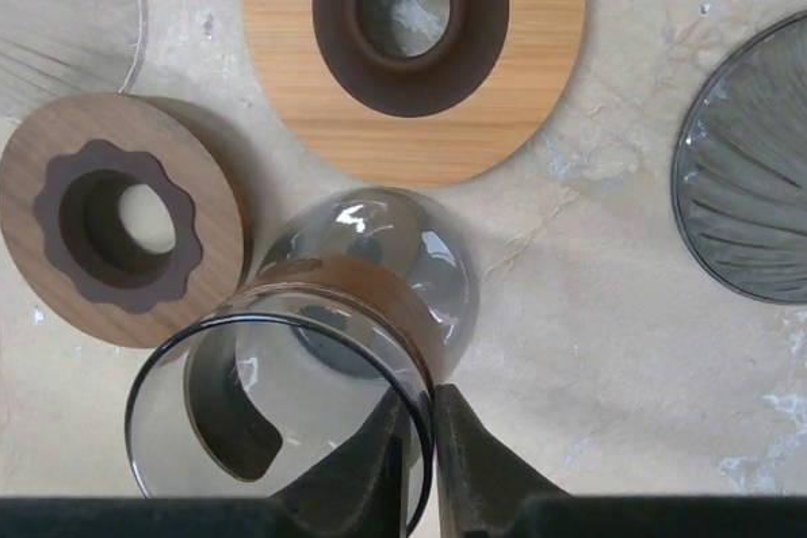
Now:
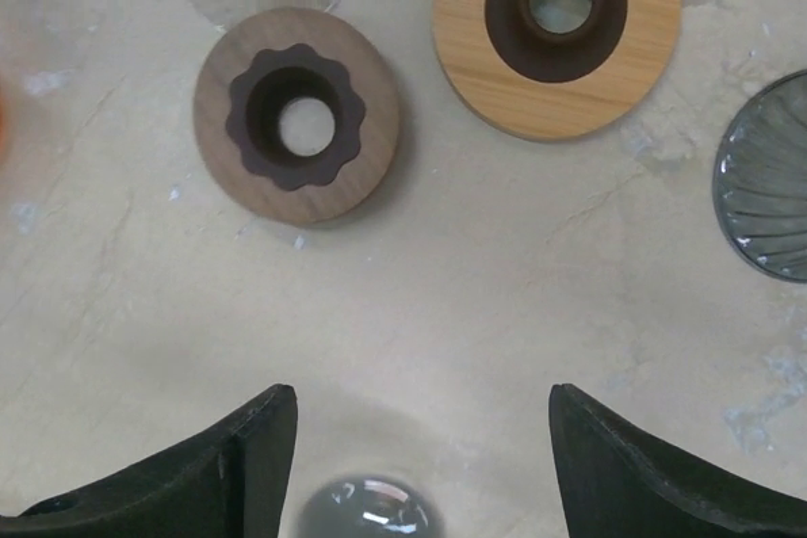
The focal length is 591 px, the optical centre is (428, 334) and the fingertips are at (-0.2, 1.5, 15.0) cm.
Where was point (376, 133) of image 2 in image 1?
[215, 228]
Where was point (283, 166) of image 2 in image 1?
[124, 287]
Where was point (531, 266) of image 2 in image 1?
[453, 335]
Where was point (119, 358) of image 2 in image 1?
[45, 483]
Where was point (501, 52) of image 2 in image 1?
[351, 90]
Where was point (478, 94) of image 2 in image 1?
[334, 149]
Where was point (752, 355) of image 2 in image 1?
[750, 396]
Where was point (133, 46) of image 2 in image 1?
out of view
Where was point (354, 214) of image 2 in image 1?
[228, 314]
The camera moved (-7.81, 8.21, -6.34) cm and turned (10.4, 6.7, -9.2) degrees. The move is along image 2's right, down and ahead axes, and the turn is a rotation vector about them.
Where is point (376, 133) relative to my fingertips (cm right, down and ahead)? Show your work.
Same point in image 1: (215, 228)
Lens distortion: small
With the camera's turn undone = (215, 228) rotated by (-10.4, -6.7, 9.2) degrees = (151, 295)
Disparity in x = 151 - 376 = -225 px
Pixels from centre = 151 - 428 = -277 px
Depth = (focal length × move right - pixels from centre × move ahead) / disparity = (591 × (-7.81) - (-277) × (-6.34)) / (-225) = (-4615.71 - 1756.18) / (-225) = -6371.89 / (-225) = 28.3 cm
Right of the camera = (x - centre x) × depth / focal length = (376 - 428) × 28.3 / 591 = -2.5 cm
Down from the camera = (y - centre y) × depth / focal length = (133 - 334) × 28.3 / 591 = -9.6 cm
From the fingertips = (right, down, depth) - fingertips = (-2.5, -9.6, 28.3) - (-0.2, 1.5, 15.0) = (-2.3, -11.1, 13.3) cm
Between the fingers? no
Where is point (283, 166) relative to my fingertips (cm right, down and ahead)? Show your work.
Same point in image 1: (124, 287)
Lens distortion: small
With the camera's turn undone = (124, 287) rotated by (-10.4, -6.7, 9.2) degrees = (37, 338)
Disparity in x = 37 - 283 = -246 px
Pixels from centre = 37 - 428 = -391 px
Depth = (focal length × move right - pixels from centre × move ahead) / disparity = (591 × (-7.81) - (-391) × (-6.34)) / (-246) = (-4615.71 - 2478.94) / (-246) = -7094.65 / (-246) = 28.8 cm
Right of the camera = (x - centre x) × depth / focal length = (283 - 428) × 28.8 / 591 = -7.1 cm
Down from the camera = (y - centre y) × depth / focal length = (166 - 334) × 28.8 / 591 = -8.2 cm
From the fingertips = (right, down, depth) - fingertips = (-7.1, -8.2, 28.8) - (-0.2, 1.5, 15.0) = (-6.9, -9.7, 13.8) cm
Between the fingers? no
